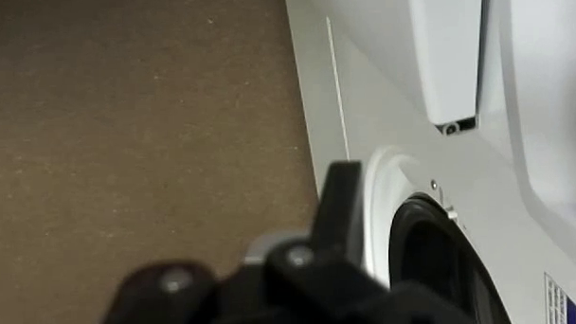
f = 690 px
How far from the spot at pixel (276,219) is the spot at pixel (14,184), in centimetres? 34.9 cm
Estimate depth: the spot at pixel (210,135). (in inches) 39.4 in
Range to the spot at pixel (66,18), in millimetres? 898 mm
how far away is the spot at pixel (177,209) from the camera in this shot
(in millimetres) 1037 mm
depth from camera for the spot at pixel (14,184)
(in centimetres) 97.5 cm
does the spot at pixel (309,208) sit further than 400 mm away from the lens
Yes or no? yes
